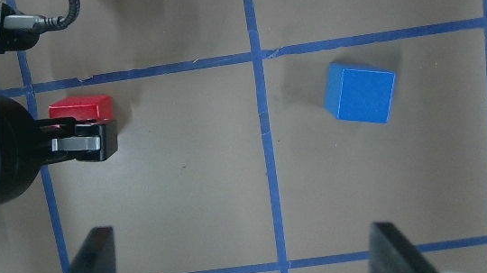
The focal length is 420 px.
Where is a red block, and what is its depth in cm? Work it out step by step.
Location: (95, 107)
Edge pixels: (49, 109), (112, 109)
Size in pixels = 112 - 49 = 63 px
Actual size ≈ 6.4 cm
Distance from the camera = focal length × actual size / size in pixels = 420 × 6.4 / 63 = 42.7 cm
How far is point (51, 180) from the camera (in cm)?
46.3
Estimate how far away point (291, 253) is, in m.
0.47
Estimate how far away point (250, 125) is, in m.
0.45
